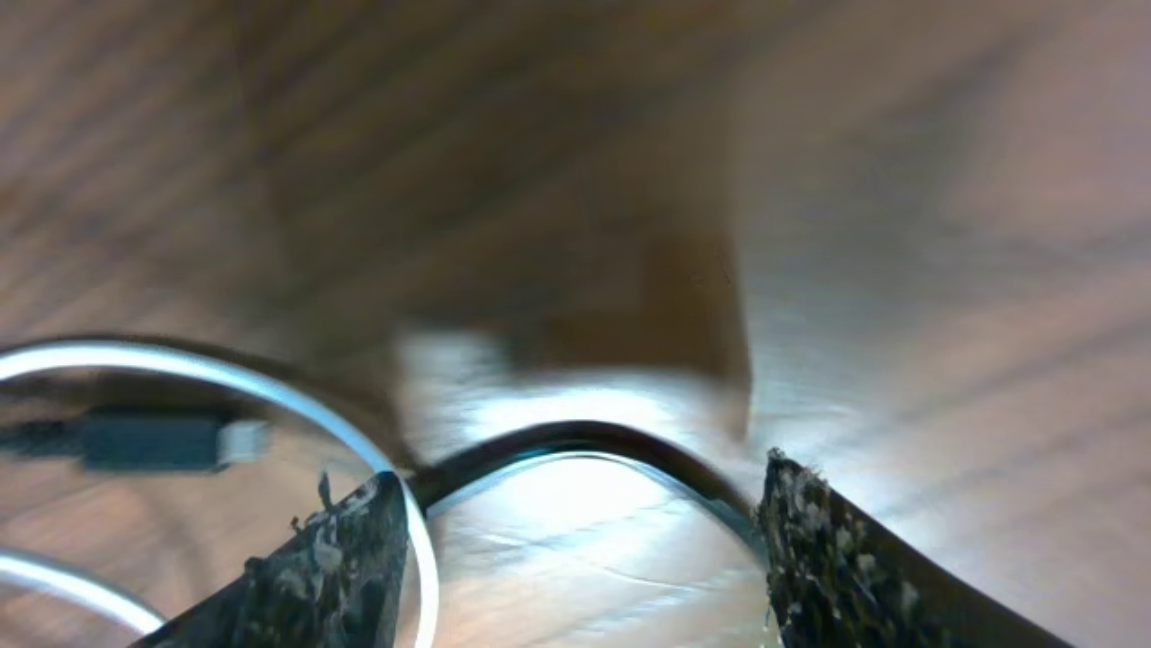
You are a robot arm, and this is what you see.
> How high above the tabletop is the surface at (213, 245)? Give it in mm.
0 millimeters
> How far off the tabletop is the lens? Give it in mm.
83 millimeters
